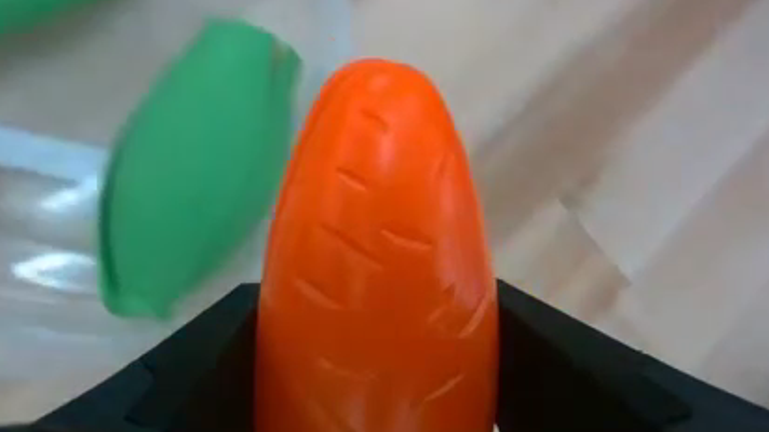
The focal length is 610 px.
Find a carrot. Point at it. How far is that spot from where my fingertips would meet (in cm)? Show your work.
Where the fingertips would meet: pixel (367, 309), depth ≈ 11.0 cm
Carrot: pixel (377, 339), depth ≈ 8.1 cm
Ahead = object depth - fingertip depth = 8.1 - 11.0 = -2.9 cm
Right of the fingertips ≈ -0.1 cm
Down from the fingertips ≈ -0.1 cm
Distance = √(ahead² + right² + down²) = √((-2.9)² + (-0.1)² + (-0.1)²) = 2.9 cm
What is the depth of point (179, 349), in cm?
7.8
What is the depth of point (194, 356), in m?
0.076
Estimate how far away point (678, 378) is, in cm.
6.7
